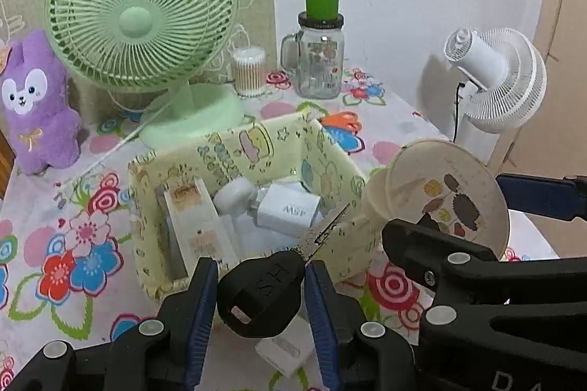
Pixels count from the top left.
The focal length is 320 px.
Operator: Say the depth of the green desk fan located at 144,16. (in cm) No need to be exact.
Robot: 27 cm.
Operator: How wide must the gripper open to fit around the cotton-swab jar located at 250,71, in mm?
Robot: 58 mm.
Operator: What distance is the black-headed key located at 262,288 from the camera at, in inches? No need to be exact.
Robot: 5 in.
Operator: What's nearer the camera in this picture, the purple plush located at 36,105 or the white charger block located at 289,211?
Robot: The white charger block.
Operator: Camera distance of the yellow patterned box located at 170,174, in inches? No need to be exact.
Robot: 13 in.
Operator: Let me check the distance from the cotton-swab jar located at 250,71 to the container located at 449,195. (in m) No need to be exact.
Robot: 0.44 m.
